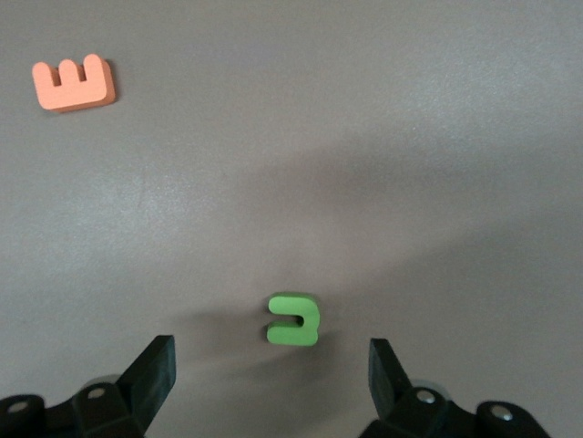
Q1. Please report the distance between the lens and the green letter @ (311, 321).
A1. 167 mm

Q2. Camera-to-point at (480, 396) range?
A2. 180 mm

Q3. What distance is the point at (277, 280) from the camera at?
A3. 173 mm

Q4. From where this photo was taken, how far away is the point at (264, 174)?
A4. 168 mm

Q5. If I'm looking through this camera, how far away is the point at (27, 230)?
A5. 169 mm

